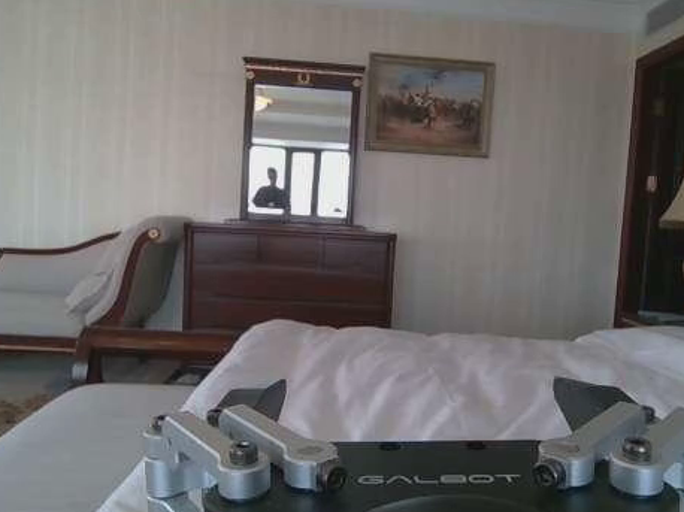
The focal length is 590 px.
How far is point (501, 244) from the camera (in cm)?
390.0
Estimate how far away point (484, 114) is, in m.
3.814
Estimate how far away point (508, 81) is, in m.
3.823
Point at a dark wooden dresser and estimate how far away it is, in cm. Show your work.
Location: (253, 273)
Opposite edges: (186, 276), (392, 281)
Span in pixels = √((392 - 186)² + (281 - 276)²) = 206 px
Real span ≈ 113.4 cm
Depth = focal length × real span / span in pixels = 590 × 113.4 / 206 = 324.8 cm
